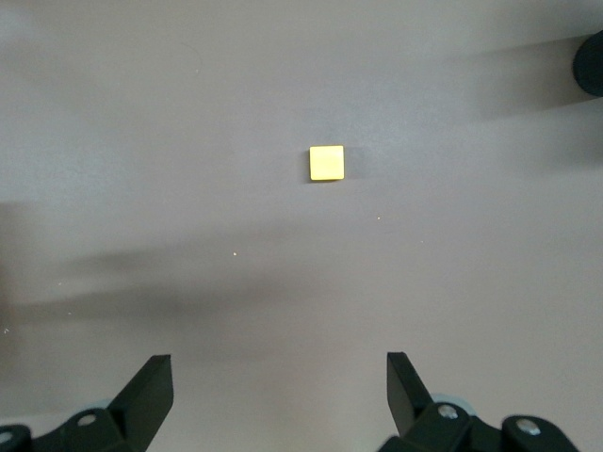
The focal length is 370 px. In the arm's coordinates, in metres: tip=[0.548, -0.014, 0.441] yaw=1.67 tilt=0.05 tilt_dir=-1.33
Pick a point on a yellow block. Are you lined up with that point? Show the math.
Yellow block: pixel (325, 157)
Going straight down, the gripper lands at: (308, 230)
Error right in the picture ~ 0.029 m
Error up in the picture ~ 0.116 m
Picture right, in the arm's axes = (cos(yaw), sin(yaw)) = (cos(1.67), sin(1.67)) = (-0.099, 0.995)
Picture up, in the arm's axes = (-sin(yaw), cos(yaw)) = (-0.995, -0.099)
Move = error right * picture right + error up * picture up = 0.029 * (-0.099, 0.995) + 0.116 * (-0.995, -0.099) = (-0.118, 0.017) m
New position = tip + move = (0.548, -0.014) + (-0.118, 0.017) = (0.430, 0.003) m
Distance to move = sqrt((-0.118)**2 + 0.017**2) = 0.119 m
Lined up (within 0.02 m)? 0.119 >= 0.02, so no
